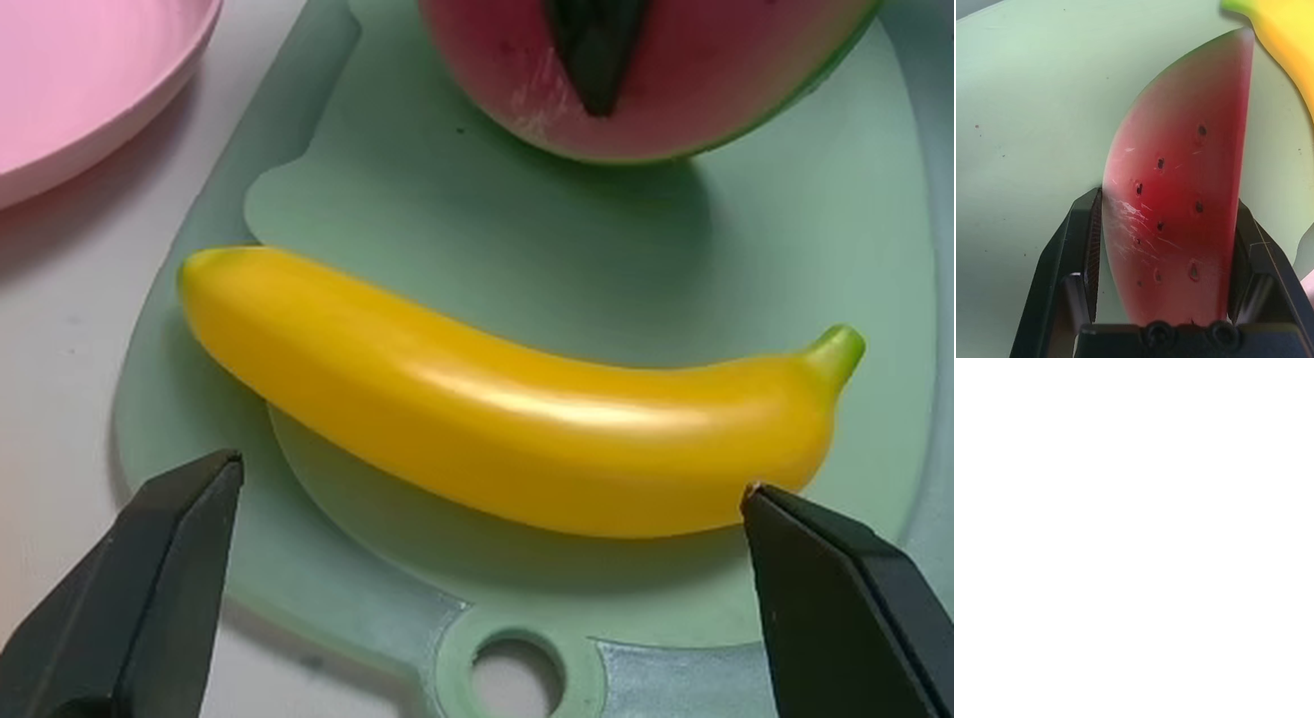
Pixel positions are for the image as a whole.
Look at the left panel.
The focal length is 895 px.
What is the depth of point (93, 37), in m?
0.281
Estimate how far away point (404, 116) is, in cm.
27.7
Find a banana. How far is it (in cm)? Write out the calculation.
Pixel: (534, 401)
Endpoints: (222, 364), (827, 447)
Span in pixels = √((827 - 222)² + (447 - 364)²) = 611 px
Physical span ≈ 13.8 cm
Depth = focal length × physical span / span in pixels = 895 × 13.8 / 611 = 20.2 cm
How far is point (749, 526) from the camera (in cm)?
12.3
